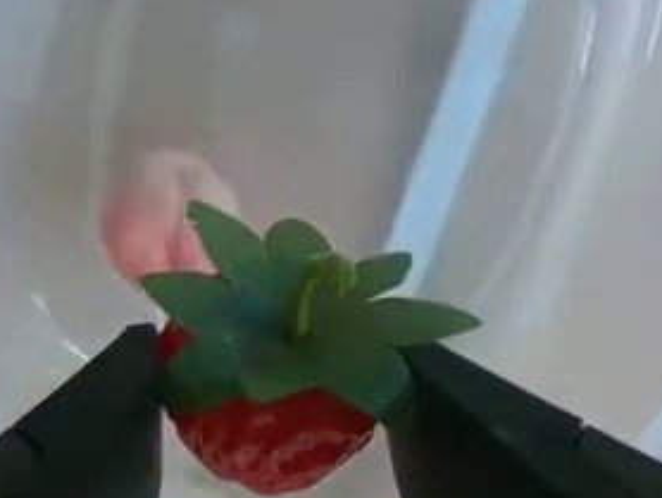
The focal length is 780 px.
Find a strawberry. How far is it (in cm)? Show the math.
Location: (282, 337)
Edges: (179, 432), (342, 255)
Size in pixels = √((342 - 179)² + (432 - 255)²) = 241 px
Physical size ≈ 3.3 cm
Depth = focal length · physical size / size in pixels = 780 · 3.3 / 241 = 10.7 cm
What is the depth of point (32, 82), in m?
0.159
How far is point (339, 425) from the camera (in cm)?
10.0
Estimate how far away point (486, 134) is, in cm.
18.3
